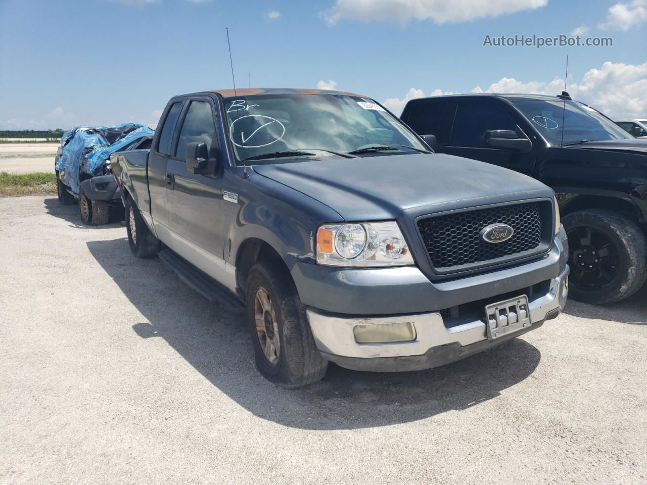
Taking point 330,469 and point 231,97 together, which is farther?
point 231,97

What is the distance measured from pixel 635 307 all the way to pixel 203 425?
4.00m

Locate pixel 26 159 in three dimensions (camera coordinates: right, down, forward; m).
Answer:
(-14.20, -3.98, 25.66)

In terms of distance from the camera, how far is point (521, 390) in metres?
3.36

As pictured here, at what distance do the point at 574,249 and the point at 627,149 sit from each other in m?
0.98

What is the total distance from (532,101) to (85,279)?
17.4ft

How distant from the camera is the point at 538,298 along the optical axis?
3.31 m

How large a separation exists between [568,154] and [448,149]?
1.55 meters

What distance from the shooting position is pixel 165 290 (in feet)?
18.4

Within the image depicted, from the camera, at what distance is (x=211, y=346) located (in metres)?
4.17

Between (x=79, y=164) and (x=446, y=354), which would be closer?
(x=446, y=354)

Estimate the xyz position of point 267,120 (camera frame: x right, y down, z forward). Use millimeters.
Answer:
(-431, -929, 4098)

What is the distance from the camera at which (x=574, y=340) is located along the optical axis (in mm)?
4148

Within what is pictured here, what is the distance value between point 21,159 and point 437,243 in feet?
90.2

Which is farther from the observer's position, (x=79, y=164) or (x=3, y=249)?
(x=79, y=164)

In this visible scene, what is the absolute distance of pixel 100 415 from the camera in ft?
10.3

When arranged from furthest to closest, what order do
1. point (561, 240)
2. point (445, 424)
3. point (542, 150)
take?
point (542, 150) → point (561, 240) → point (445, 424)

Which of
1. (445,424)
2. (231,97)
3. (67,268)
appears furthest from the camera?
(67,268)

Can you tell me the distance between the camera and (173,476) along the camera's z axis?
8.45 feet

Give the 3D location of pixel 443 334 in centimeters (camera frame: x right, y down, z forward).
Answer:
(64, 49, 287)

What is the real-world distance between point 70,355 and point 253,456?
197 centimetres

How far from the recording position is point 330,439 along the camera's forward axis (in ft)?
9.46

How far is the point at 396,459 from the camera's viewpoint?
8.82ft
